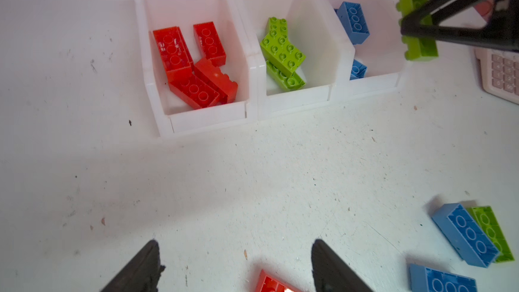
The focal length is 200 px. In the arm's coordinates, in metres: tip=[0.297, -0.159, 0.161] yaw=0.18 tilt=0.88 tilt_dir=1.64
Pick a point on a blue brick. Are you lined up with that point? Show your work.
Blue brick: pixel (443, 287)
Going straight down, the gripper lands at: (215, 241)
Offset right in the picture ≈ 0.260 m
Offset up in the picture ≈ -0.047 m
Picture right, in the arm's axes = (cos(yaw), sin(yaw)) = (cos(0.18), sin(0.18)) = (0.984, 0.179)
Picture up, in the arm's axes = (-sin(yaw), cos(yaw)) = (-0.179, 0.984)
Move = offset right × picture right + offset up × picture up = 0.260 × (0.984, 0.179) + (-0.047) × (-0.179, 0.984) = (0.264, 0.000) m
Target = tip + move = (0.297, -0.159) + (0.264, 0.000) = (0.561, -0.159) m
Length of the move = √(0.264² + 0.000²) = 0.264 m
Lined up (within 0.02 m)? 0.264 ≥ 0.02, so no
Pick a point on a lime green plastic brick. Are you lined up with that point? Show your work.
Lime green plastic brick: pixel (290, 84)
Going straight down, the gripper lands at: (215, 241)
Offset right in the picture ≈ 0.107 m
Offset up in the picture ≈ 0.202 m
Picture right, in the arm's axes = (cos(yaw), sin(yaw)) = (cos(0.18), sin(0.18)) = (0.984, 0.179)
Picture up, in the arm's axes = (-sin(yaw), cos(yaw)) = (-0.179, 0.984)
Move = offset right × picture right + offset up × picture up = 0.107 × (0.984, 0.179) + 0.202 × (-0.179, 0.984) = (0.069, 0.218) m
Target = tip + move = (0.297, -0.159) + (0.069, 0.218) = (0.366, 0.059) m
Length of the move = √(0.069² + 0.218²) = 0.229 m
Lined up (within 0.02 m)? 0.229 ≥ 0.02, so no
